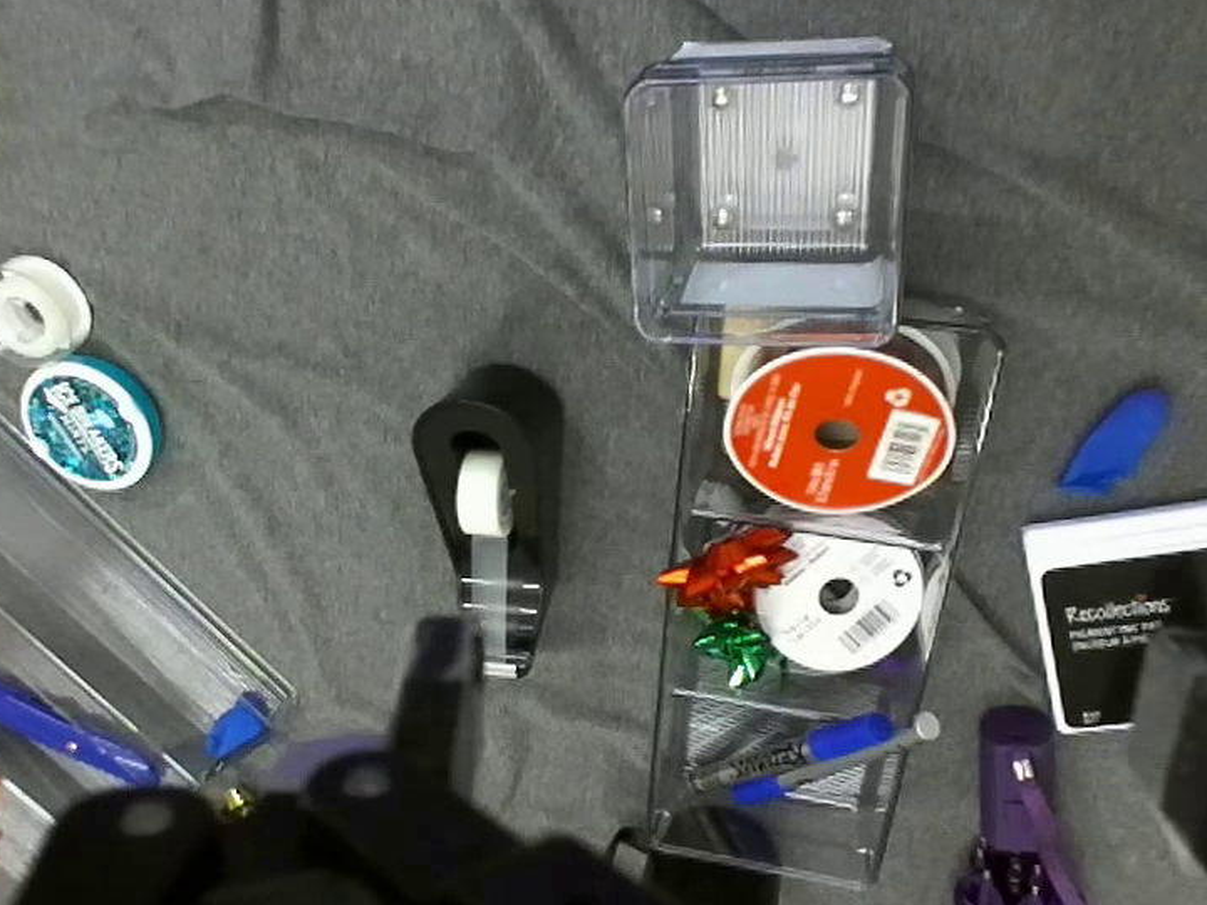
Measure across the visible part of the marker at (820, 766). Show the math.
True size ≈ 12.6 cm
Endpoints: (733, 800), (938, 722)
Apparent size = √((938 - 733)² + (800 - 722)²) = 219 px
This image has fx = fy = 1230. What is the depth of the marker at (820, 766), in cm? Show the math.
Distance from the camera = focal length · true size / apparent size = 1230 · 12.6 / 219 = 70.8 cm
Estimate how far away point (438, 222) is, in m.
0.58
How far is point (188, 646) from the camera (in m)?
0.76
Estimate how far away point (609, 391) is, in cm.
61.3
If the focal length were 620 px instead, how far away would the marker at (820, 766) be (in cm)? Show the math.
Distance from the camera = focal length · true size / apparent size = 620 · 12.6 / 219 = 35.7 cm
